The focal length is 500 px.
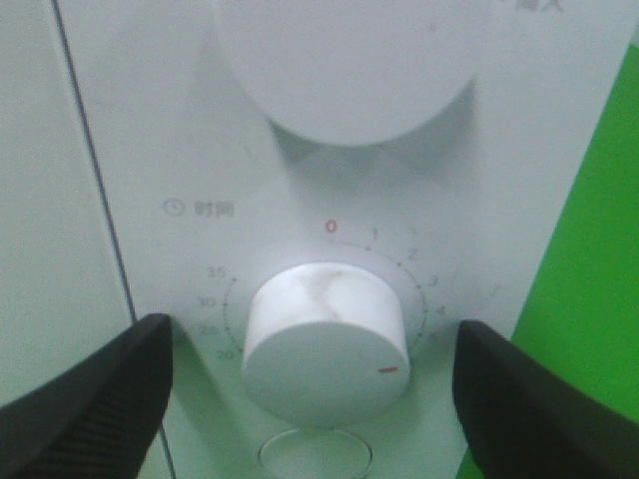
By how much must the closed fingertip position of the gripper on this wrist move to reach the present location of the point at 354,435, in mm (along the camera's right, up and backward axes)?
(10, -31, -27)

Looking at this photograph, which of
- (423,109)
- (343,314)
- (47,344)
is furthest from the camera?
(47,344)

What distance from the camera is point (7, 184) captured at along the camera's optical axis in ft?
0.323

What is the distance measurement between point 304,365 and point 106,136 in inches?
2.32

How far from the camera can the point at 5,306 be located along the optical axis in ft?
0.384

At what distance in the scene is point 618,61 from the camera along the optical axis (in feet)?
0.278

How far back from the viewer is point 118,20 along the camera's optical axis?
3.17 inches

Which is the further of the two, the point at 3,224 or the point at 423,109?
the point at 3,224

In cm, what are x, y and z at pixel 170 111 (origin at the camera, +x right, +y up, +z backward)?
(-2.7, 2.0, -8.9)

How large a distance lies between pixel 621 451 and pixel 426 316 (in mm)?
52

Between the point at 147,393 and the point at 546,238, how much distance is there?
0.087 m

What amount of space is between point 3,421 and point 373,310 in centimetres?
6.4

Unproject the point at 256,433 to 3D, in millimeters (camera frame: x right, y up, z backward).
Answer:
(-18, -61, -145)

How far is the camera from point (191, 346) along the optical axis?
4.89 inches

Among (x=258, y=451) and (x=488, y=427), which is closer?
(x=488, y=427)

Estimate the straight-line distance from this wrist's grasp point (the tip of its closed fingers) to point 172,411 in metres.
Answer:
0.050

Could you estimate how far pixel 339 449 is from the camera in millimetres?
151

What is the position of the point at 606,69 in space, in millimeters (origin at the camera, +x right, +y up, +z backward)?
(49, 26, -86)

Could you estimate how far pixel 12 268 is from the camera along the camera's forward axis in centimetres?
11.1

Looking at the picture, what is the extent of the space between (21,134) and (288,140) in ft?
0.160

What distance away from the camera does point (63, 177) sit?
0.319 feet

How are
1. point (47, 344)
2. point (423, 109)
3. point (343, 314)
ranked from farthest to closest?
point (47, 344), point (343, 314), point (423, 109)

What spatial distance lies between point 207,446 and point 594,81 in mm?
137

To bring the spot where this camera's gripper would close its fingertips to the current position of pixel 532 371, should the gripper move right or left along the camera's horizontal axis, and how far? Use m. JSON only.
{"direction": "right", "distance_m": 0.040}

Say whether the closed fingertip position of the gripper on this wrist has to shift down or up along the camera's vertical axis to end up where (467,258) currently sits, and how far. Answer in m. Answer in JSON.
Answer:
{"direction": "up", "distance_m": 0.023}

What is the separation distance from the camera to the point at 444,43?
6.7 centimetres

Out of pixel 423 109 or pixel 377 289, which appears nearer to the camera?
pixel 423 109
